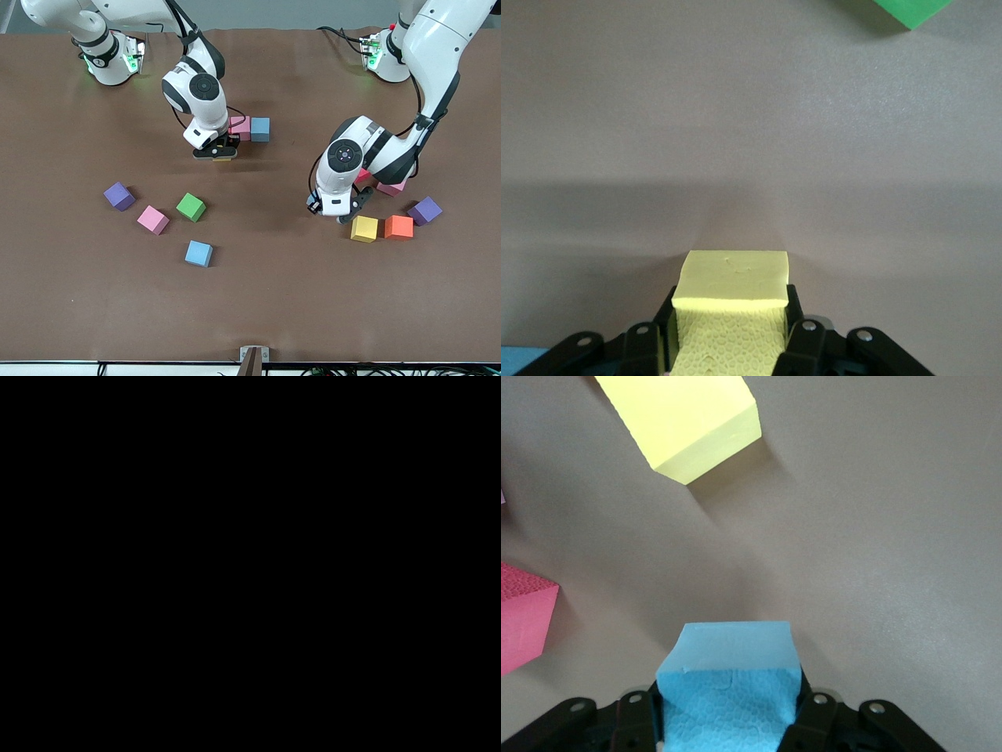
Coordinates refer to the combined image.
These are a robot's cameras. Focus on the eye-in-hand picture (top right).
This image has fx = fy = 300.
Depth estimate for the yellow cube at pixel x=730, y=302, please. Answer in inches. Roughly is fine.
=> 5 inches
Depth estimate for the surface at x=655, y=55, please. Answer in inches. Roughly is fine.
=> 7 inches
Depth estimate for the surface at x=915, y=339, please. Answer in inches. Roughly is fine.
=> 8 inches
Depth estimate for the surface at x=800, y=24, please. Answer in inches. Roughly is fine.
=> 7 inches
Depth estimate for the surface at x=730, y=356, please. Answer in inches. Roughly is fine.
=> 5 inches
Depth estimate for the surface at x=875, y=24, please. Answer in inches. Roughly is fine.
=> 7 inches
